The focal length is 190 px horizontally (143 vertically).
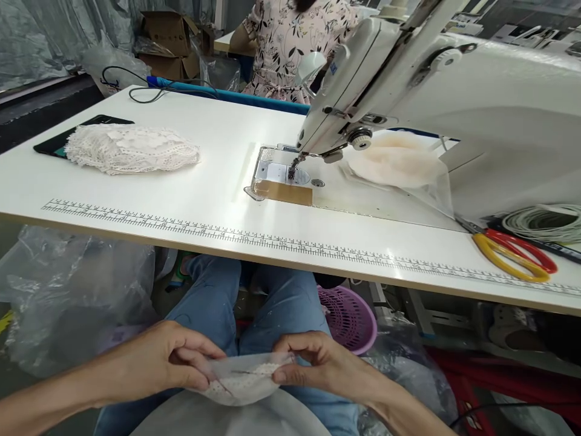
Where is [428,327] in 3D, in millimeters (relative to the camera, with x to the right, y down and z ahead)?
(612, 685, 1132)

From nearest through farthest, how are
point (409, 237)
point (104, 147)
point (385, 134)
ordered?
1. point (104, 147)
2. point (409, 237)
3. point (385, 134)

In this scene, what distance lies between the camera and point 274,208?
0.287m

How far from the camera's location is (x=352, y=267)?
0.888 feet

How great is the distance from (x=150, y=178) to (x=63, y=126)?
8.76 inches

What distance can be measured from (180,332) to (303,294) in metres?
0.298

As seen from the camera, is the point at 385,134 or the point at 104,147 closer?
the point at 104,147

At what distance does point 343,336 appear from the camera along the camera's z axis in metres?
0.897

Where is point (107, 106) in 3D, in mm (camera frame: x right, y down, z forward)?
(-373, -313, 298)

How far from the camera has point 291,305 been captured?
1.369ft

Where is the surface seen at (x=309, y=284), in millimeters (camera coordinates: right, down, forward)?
(35, 195, 449)

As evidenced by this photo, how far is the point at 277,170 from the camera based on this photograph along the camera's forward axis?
349 millimetres

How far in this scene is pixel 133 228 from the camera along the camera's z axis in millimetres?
187

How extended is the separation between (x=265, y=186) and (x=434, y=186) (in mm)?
305

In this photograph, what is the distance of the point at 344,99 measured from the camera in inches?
8.23

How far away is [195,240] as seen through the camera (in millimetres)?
211

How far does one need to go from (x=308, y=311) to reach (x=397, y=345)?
75.1 cm

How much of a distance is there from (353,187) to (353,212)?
7.3 centimetres

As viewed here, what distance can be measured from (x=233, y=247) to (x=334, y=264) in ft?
0.428

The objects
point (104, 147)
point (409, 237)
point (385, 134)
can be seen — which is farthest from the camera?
point (385, 134)

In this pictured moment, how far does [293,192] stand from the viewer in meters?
0.324

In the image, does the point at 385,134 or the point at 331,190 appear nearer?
the point at 331,190
